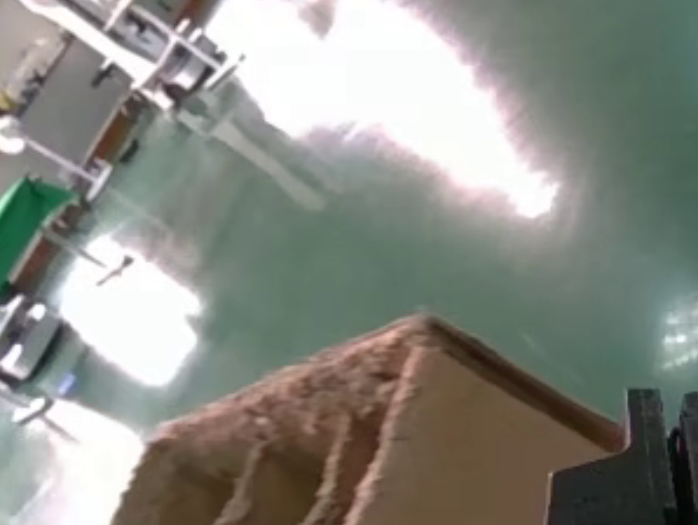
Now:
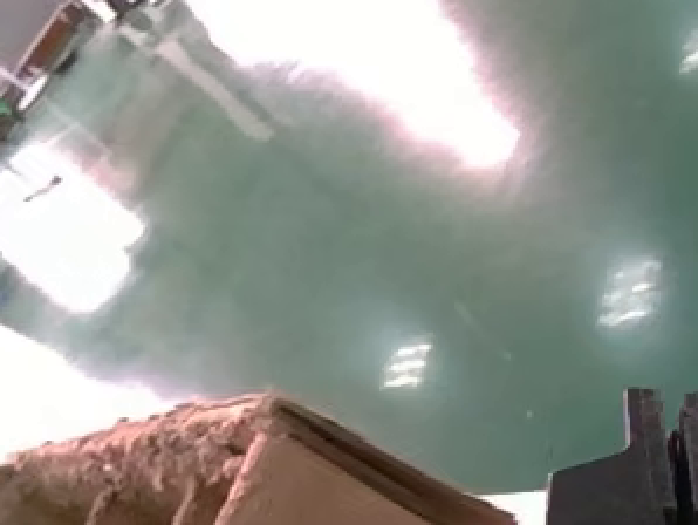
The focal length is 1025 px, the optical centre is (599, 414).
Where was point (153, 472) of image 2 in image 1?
[306, 415]
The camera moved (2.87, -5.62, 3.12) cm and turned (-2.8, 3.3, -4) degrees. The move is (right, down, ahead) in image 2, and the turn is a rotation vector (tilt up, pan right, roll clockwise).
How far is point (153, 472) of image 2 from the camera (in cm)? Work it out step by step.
In image 1: (306, 415)
Lens distortion: small
With the camera's turn undone = (306, 415) rotated by (2.8, -3.3, 4) degrees = (243, 341)
Disparity in y = 341 - 472 = -131 px
Pixels from centre = 341 - 414 = -73 px
Depth = (focal length * move down - pixels from centre * move ahead) / disparity = (1025 * (-5.62) - (-73) * 3.12) / (-131) = (-5760.5 - (-227.76)) / (-131) = -5532.74 / (-131) = 42.2 cm
